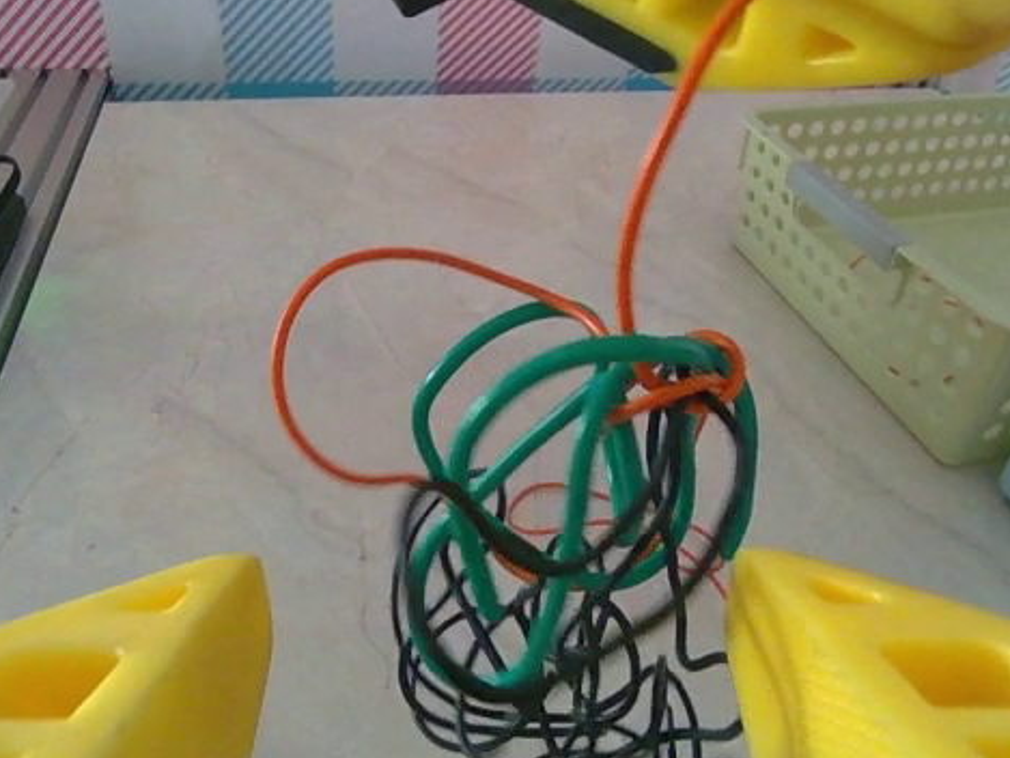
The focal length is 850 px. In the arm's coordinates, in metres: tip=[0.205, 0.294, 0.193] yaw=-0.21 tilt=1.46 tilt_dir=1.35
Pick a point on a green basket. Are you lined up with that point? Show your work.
Green basket: pixel (933, 319)
Where the gripper would land if it went straight down: below the picture
Offset right in the picture ≈ 0.194 m
Offset up in the picture ≈ 0.226 m
Picture right, in the arm's axes = (cos(yaw), sin(yaw)) = (cos(-0.21), sin(-0.21)) = (0.978, -0.208)
Picture up, in the arm's axes = (-sin(yaw), cos(yaw)) = (0.208, 0.978)
Move = offset right * picture right + offset up * picture up = 0.194 * (0.978, -0.208) + 0.226 * (0.208, 0.978) = (0.237, 0.181) m
Target = tip + move = (0.205, 0.294) + (0.237, 0.181) = (0.442, 0.475) m
Distance to move = sqrt(0.237^2 + 0.181^2) = 0.298 m
Lined up (within 0.02 m)? 0.298 >= 0.02, so no
